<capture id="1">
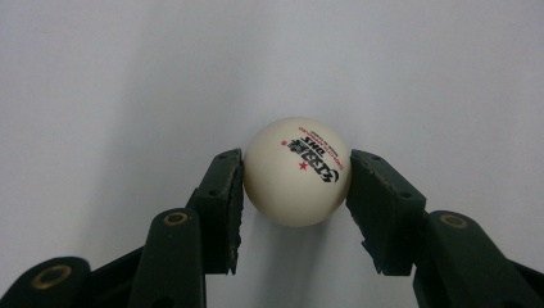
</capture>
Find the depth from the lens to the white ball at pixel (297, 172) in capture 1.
~79 mm.
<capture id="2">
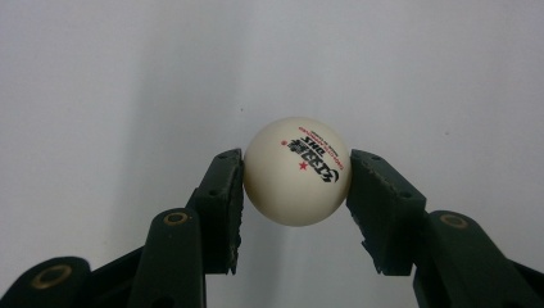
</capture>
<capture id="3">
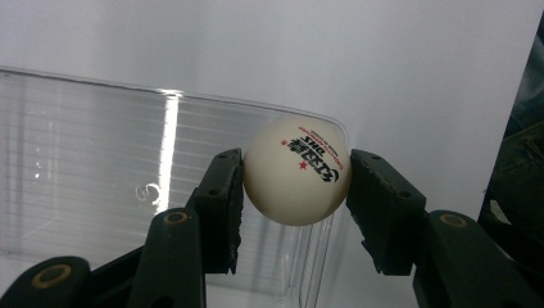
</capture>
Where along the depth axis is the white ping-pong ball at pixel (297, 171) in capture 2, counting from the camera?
~79 mm.
